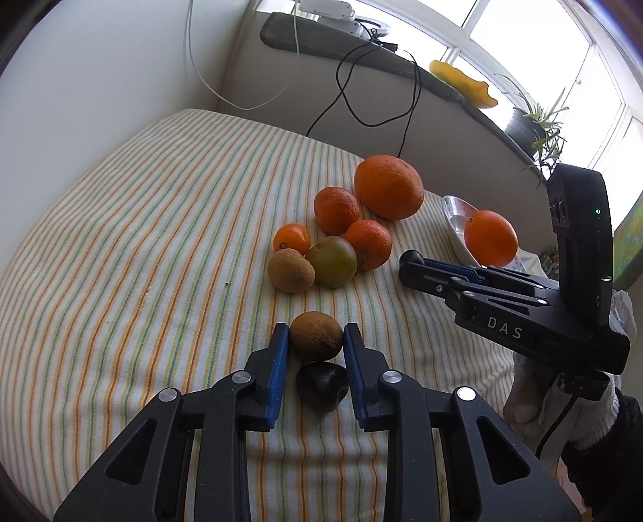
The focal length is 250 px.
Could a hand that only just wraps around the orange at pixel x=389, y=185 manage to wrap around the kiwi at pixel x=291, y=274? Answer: yes
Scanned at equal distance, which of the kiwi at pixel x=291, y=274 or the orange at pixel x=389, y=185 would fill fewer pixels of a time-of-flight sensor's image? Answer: the kiwi
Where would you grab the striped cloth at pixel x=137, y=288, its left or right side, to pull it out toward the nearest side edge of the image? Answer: left
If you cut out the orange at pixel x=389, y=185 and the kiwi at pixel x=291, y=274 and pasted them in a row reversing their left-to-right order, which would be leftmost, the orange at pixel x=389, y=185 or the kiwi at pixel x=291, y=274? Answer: the orange
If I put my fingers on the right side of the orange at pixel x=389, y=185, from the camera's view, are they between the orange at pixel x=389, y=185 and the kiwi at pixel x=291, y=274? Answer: no
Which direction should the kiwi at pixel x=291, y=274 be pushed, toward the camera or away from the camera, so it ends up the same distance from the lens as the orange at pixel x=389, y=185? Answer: away from the camera
